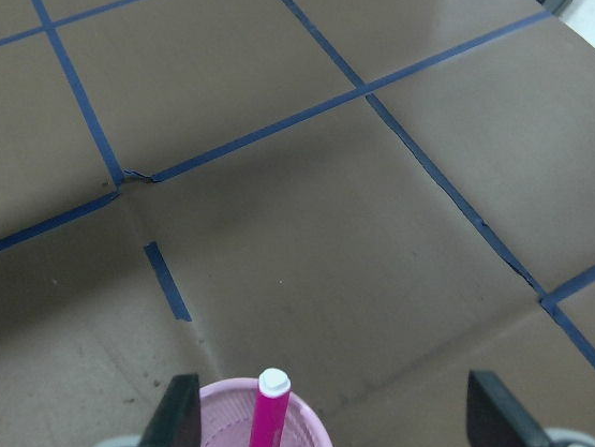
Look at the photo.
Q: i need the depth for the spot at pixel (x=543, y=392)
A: 33.7 cm
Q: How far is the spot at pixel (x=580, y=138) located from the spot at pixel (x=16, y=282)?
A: 48.7 cm
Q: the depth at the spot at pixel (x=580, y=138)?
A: 44.1 cm
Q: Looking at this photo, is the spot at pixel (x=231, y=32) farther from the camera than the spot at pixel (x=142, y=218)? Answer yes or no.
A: yes
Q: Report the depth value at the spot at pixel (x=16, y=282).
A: 37.7 cm
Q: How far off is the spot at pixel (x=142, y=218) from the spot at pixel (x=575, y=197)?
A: 35.8 cm
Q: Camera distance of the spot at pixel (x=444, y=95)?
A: 46.6 cm
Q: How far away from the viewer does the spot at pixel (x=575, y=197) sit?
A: 41.1 cm
